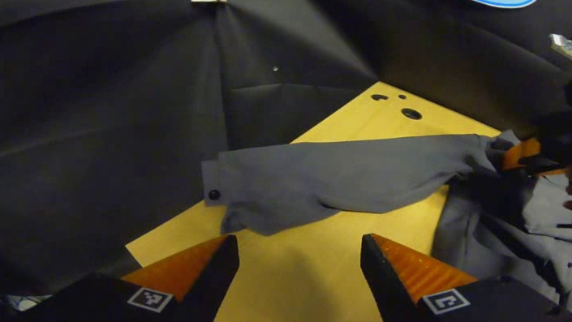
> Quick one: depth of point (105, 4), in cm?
33.6
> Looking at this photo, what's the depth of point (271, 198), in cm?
31.3
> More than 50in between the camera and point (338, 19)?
no
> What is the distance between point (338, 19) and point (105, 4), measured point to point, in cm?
58.5
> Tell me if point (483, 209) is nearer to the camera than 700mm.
yes
